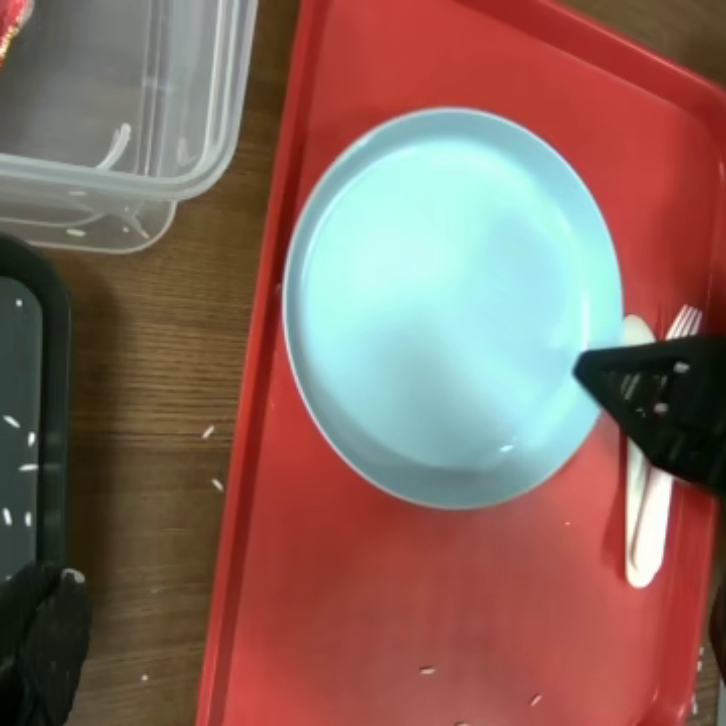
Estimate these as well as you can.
- the plate at pixel x=454, y=285 forward separation from the fingertips along the gripper's pointing direction: 9.3in
- camera range to the white fork: 14.8in
- Euclidean distance to the red tray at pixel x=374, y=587 from fingertips: 8.9in
- the white fork sideways distance from gripper: 5.7in right
- L/R offset from the fingertips to the plate at pixel x=454, y=285: 1.1in right
